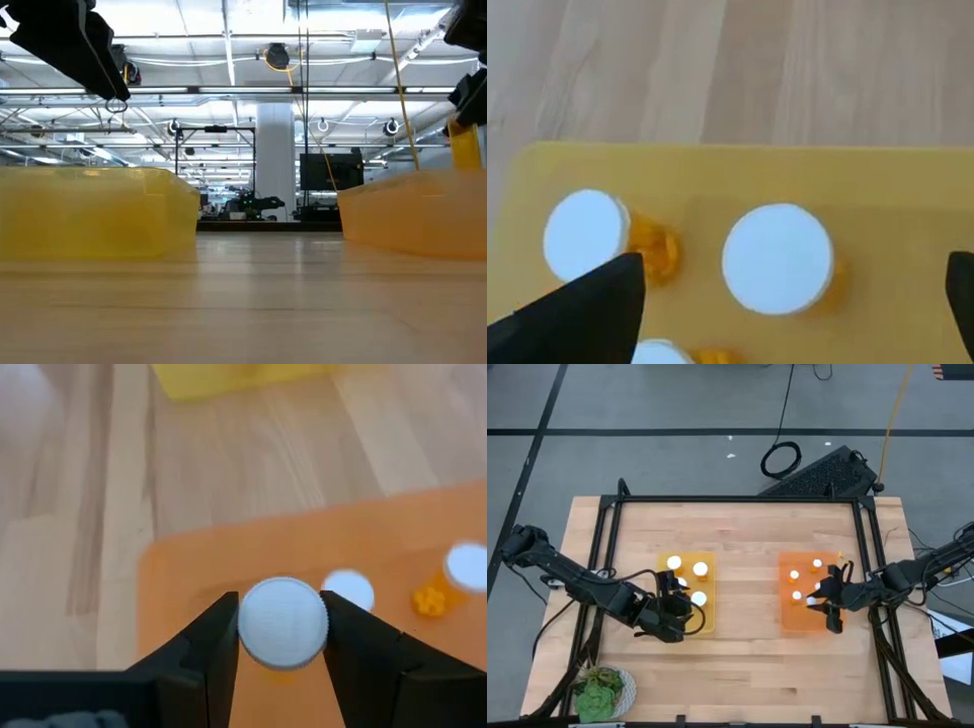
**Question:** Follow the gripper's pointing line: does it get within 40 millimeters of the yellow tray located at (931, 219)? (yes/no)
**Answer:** no

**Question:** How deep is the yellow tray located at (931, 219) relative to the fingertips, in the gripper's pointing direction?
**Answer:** 125 millimeters

